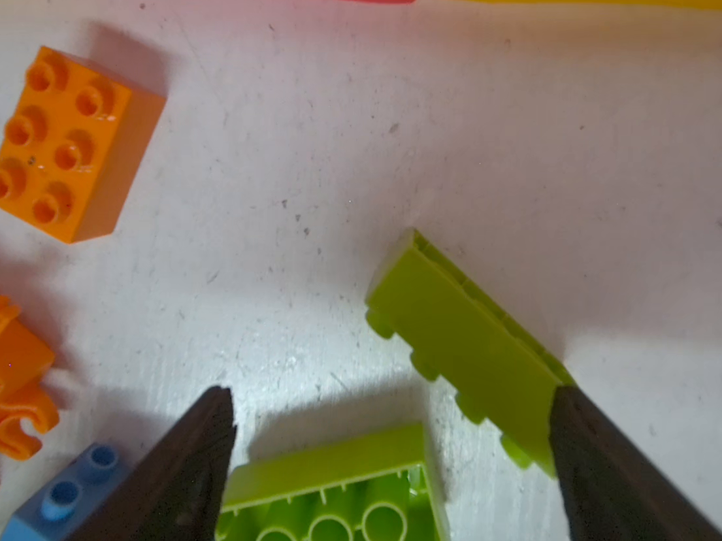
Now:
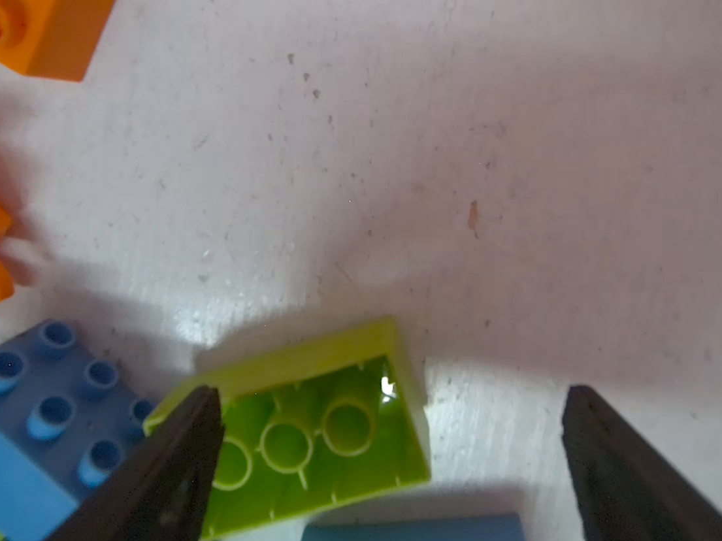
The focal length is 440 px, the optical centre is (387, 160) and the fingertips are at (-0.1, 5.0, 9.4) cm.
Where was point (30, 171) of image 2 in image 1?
[69, 310]
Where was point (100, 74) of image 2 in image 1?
[127, 226]
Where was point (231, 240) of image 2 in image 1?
[241, 359]
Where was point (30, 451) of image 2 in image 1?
out of view
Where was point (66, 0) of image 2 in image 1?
[102, 181]
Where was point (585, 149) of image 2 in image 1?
[531, 262]
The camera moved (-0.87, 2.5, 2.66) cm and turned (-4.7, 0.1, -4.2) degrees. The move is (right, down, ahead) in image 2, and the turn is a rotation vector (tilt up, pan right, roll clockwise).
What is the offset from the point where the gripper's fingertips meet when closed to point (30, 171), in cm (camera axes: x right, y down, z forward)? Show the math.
Same point in image 1: (69, 310)
Lens distortion: small, but non-square pixels can throw off triangulation
Estimated depth ≈ 12.8 cm
Right of the camera = (x - centre x) × depth / focal length = (30 - 387) × 12.8 / 440 = -10.4 cm
Down from the camera = (y - centre y) × depth / focal length = (171 - 160) × 12.8 / 440 = 0.3 cm
Offset = (right, down, depth) - fingertips = (-10.4, 0.3, 12.8) - (-0.1, 5.0, 9.4) = (-10.3, -4.7, 3.4) cm
Would closing now pinch that exact spot? no
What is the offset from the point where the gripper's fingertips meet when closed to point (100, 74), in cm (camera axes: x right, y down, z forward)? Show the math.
Same point in image 1: (127, 226)
Lens distortion: small, but non-square pixels can throw off triangulation
Estimated depth ≈ 12.4 cm
Right of the camera = (x - centre x) × depth / focal length = (100 - 387) × 12.4 / 440 = -8.1 cm
Down from the camera = (y - centre y) × depth / focal length = (74 - 160) × 12.4 / 440 = -2.4 cm
Offset = (right, down, depth) - fingertips = (-8.1, -2.4, 12.4) - (-0.1, 5.0, 9.4) = (-8.0, -7.4, 3.0) cm
Would closing now pinch that exact spot? no
